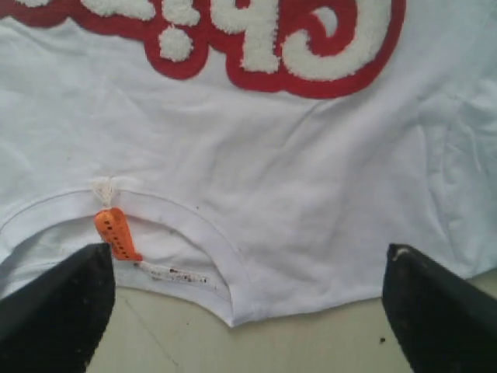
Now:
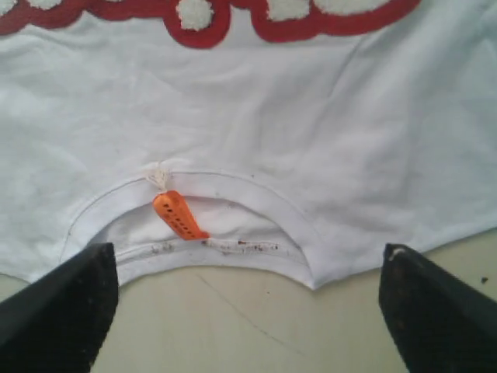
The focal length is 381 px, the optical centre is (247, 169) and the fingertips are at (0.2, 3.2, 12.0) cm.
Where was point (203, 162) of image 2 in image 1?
[153, 186]
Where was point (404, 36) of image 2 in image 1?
[354, 108]
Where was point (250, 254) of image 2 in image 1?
[179, 283]
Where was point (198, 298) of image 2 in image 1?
[118, 320]
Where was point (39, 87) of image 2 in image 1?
[6, 80]
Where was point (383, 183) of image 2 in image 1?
[312, 235]
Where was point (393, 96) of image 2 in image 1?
[335, 159]
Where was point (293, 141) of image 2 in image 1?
[242, 182]
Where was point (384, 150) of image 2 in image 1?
[319, 206]
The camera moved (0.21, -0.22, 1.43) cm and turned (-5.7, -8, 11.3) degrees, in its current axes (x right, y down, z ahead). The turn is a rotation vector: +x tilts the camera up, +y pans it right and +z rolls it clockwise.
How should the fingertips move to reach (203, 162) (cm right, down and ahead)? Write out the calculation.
Same point in image 1: (153, 186)
Lens distortion: small
Corrected for the turn = (153, 186) rotated by (5.7, 8, -11.3) degrees = (209, 161)
Parallax in x = 209 − 203 = 6 px, too small to triangulate
Estimated depth ≈ 25.3 cm
Right of the camera = (x − centre x) × depth / focal length = (203 − 247) × 25.3 / 381 = -2.9 cm
Down from the camera = (y − centre y) × depth / focal length = (162 − 169) × 25.3 / 381 = -0.5 cm
Offset = (right, down, depth) − fingertips = (-2.9, -0.5, 25.3) − (0.2, 3.2, 12.0) = (-3.1, -3.7, 13.3) cm
Is that point where the fingertips would close? no
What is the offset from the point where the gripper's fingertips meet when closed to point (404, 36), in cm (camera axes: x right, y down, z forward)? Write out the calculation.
Same point in image 1: (354, 108)
Lens distortion: small
Corrected for the turn = (354, 108) rotated by (5.7, 8, -11.3) degrees = (398, 38)
Parallax in x = 398 − 404 = -6 px, too small to triangulate
Estimated depth ≈ 21.4 cm
Right of the camera = (x − centre x) × depth / focal length = (404 − 247) × 21.4 / 381 = 8.8 cm
Down from the camera = (y − centre y) × depth / focal length = (36 − 169) × 21.4 / 381 = -7.5 cm
Offset = (right, down, depth) − fingertips = (8.8, -7.5, 21.4) − (0.2, 3.2, 12.0) = (8.6, -10.7, 9.4) cm
Is that point where the fingertips would close? no
